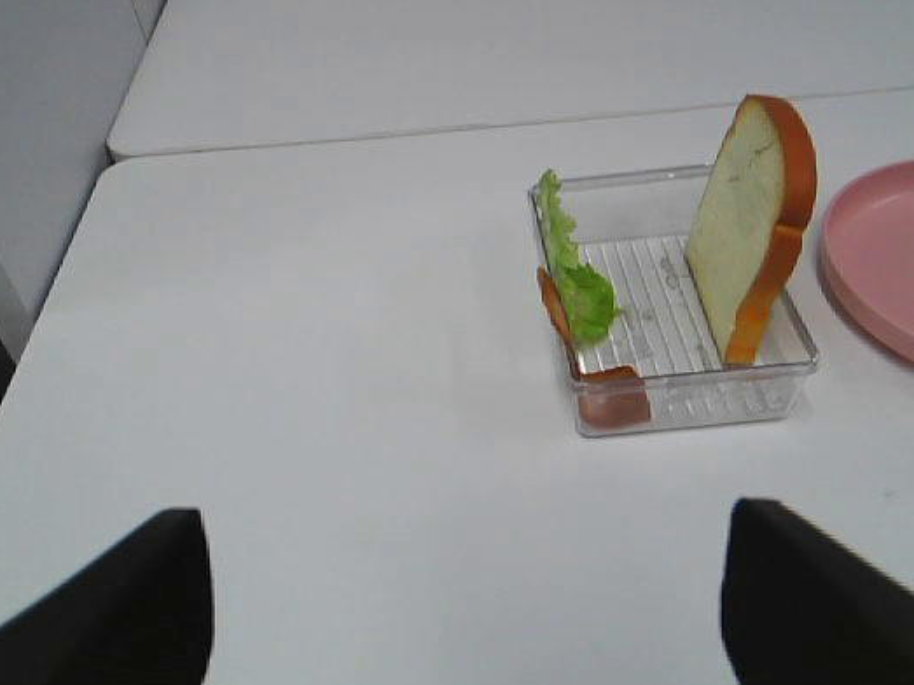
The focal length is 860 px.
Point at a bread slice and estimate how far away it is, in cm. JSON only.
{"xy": [759, 196], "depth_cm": 47.6}
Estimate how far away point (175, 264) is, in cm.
62.6
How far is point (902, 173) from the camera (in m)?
0.610
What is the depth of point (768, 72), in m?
0.770
